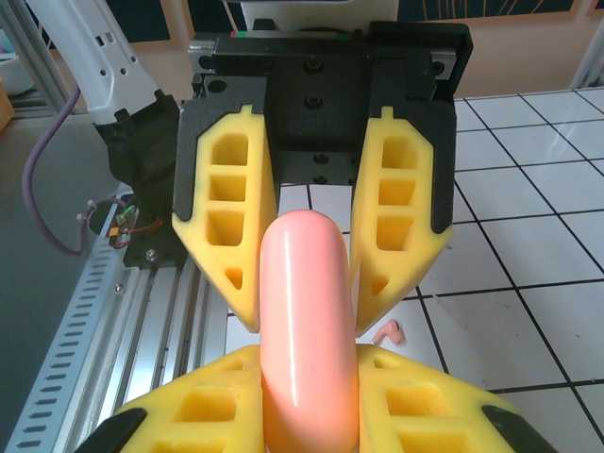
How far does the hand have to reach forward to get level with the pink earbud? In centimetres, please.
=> About 20.1 cm along the axis.
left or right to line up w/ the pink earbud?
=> That's right.
